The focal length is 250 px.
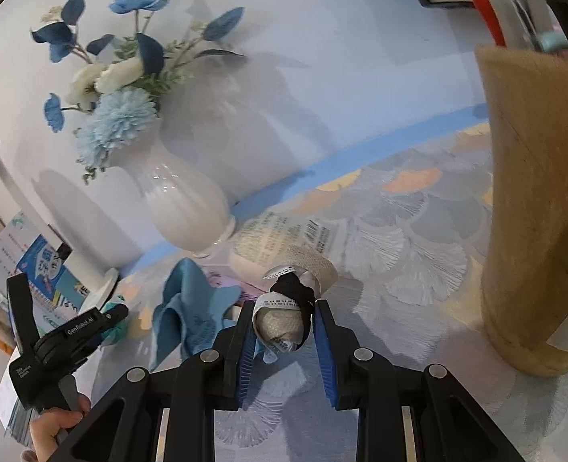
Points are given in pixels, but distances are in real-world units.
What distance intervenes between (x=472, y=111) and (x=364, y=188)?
0.806ft

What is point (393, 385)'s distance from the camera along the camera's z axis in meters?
0.057

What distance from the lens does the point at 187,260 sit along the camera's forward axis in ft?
0.603

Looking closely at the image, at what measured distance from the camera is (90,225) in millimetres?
401

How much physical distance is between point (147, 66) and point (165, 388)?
0.897 feet

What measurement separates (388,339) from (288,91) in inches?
11.62

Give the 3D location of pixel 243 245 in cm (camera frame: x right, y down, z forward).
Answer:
(-2.9, 1.0, 17.4)

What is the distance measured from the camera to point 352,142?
321mm

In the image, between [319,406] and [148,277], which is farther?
[148,277]

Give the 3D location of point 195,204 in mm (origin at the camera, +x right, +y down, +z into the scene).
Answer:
(-96, -29, 254)

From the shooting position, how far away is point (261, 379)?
13.2 cm

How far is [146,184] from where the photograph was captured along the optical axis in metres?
0.235

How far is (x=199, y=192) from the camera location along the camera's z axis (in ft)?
0.842

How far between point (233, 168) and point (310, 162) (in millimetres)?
111

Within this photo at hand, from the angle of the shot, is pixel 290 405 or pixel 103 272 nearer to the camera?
pixel 290 405

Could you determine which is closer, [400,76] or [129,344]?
[129,344]

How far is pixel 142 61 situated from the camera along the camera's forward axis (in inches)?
6.77

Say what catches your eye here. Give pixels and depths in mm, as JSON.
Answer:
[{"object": "blue cloth", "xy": [191, 313], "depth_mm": 149}]
